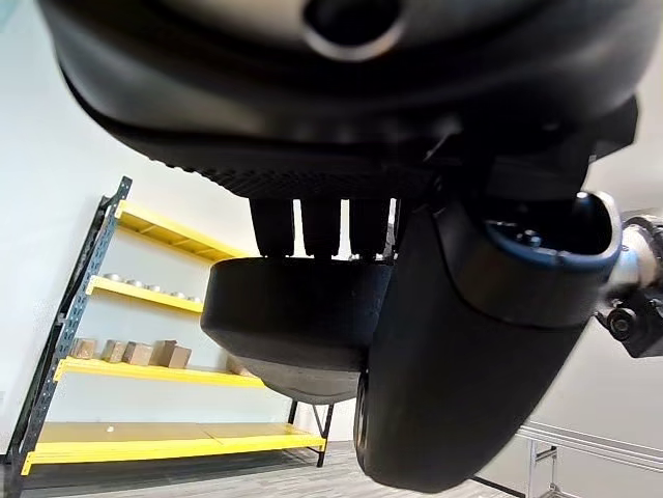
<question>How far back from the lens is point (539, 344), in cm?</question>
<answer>Approx. 6.6 cm.</answer>
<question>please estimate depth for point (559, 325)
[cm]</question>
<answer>Approx. 6.4 cm.</answer>
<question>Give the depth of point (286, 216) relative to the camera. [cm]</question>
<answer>Approx. 11.7 cm.</answer>
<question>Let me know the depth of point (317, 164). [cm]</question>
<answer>Approx. 6.4 cm.</answer>
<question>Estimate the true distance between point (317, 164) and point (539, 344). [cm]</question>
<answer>Approx. 6.0 cm.</answer>
